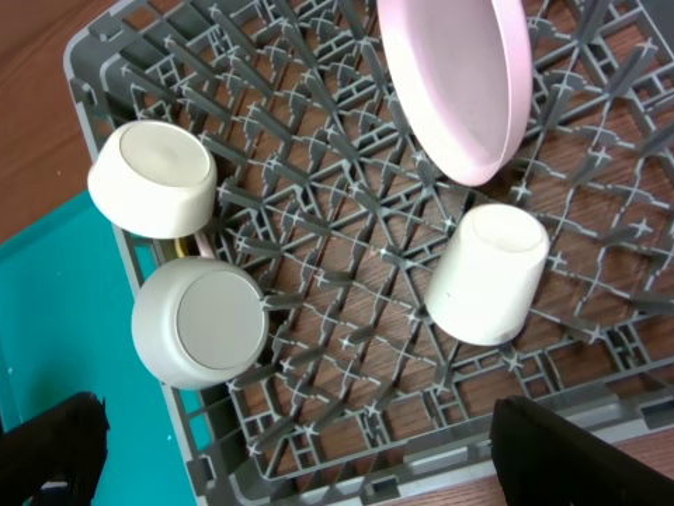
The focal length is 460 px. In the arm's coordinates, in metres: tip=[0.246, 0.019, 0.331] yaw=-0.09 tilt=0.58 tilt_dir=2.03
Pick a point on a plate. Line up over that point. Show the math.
Plate: pixel (455, 76)
Spot straight below the gripper: (418, 314)
Offset right in the picture ≈ 0.033 m
Offset up in the picture ≈ 0.179 m
Picture right, in the arm's axes = (cos(yaw), sin(yaw)) = (cos(-0.09), sin(-0.09)) = (0.996, -0.090)
Picture up, in the arm's axes = (-sin(yaw), cos(yaw)) = (0.090, 0.996)
Move = offset right * picture right + offset up * picture up = 0.033 * (0.996, -0.090) + 0.179 * (0.090, 0.996) = (0.049, 0.175) m
New position = tip + move = (0.246, 0.019) + (0.049, 0.175) = (0.295, 0.194) m
Length of the move = sqrt(0.049^2 + 0.175^2) = 0.182 m
Already lined up (within 0.02 m)? 0.182 >= 0.02, so no
